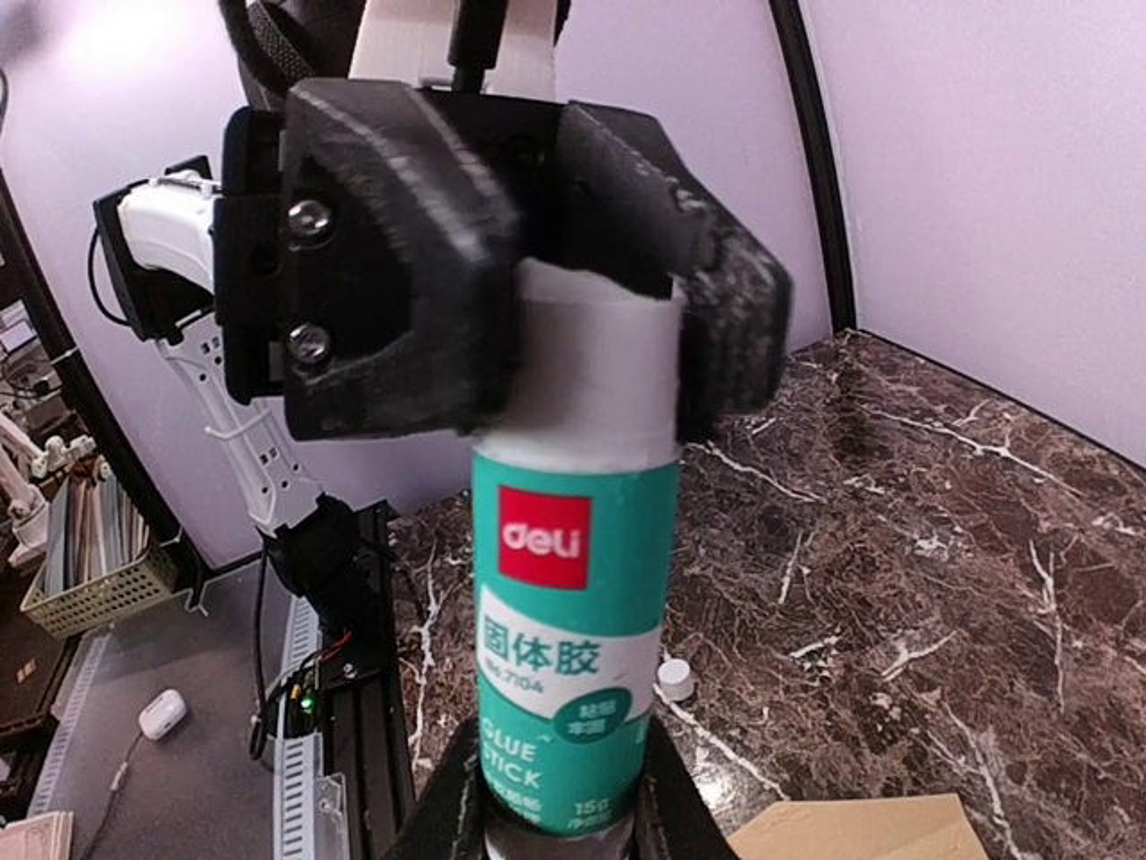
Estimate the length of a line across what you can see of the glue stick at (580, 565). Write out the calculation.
Actual span ~ 2.1 cm
Edge pixels: (474, 556), (667, 573)
Apparent span = sqrt((667 - 474)**2 + (573 - 556)**2) = 194 px
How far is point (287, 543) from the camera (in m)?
0.492
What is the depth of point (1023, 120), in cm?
42.8
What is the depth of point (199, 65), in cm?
51.3
